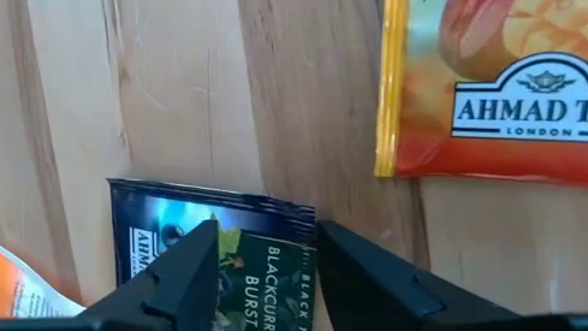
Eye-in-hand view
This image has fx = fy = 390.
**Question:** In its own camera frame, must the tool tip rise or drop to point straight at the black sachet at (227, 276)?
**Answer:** Down

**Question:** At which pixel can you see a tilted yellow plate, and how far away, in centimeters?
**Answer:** Tilted yellow plate not found

